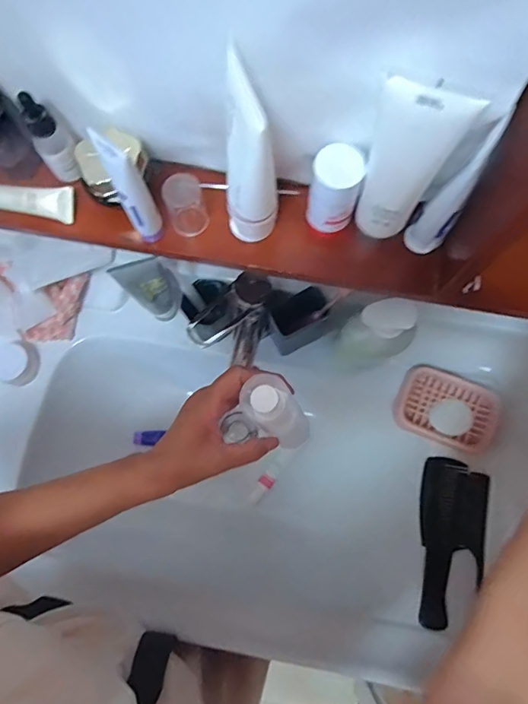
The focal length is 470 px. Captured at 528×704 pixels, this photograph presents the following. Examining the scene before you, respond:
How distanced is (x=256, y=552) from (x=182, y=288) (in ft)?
1.31

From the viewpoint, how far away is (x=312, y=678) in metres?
1.14

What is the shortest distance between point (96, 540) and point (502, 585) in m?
0.57

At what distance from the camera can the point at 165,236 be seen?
395 millimetres

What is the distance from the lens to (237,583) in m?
0.68

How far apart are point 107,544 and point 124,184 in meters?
0.57

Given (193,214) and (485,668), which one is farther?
(193,214)

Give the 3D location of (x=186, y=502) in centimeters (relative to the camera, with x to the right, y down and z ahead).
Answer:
(-11.8, 23.1, 72.2)

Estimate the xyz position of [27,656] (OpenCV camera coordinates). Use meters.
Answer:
(-0.146, 0.188, 0.290)

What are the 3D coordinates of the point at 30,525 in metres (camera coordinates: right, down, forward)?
(-0.189, 0.141, 0.381)

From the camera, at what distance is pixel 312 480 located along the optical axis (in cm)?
70.6

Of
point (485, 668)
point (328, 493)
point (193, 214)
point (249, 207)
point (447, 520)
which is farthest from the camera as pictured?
point (328, 493)

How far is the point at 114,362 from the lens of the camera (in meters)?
0.68

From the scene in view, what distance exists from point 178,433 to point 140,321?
325 millimetres

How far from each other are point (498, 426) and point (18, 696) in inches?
22.67

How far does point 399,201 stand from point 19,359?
0.55 meters

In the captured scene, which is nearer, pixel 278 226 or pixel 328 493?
pixel 278 226

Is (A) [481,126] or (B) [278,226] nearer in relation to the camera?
(A) [481,126]

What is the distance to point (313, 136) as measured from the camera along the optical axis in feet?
1.11

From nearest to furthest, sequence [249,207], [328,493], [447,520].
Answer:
[249,207] → [447,520] → [328,493]

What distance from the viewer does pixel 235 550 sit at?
70.1 cm

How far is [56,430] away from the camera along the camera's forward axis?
0.67 m

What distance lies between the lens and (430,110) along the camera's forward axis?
0.26 m
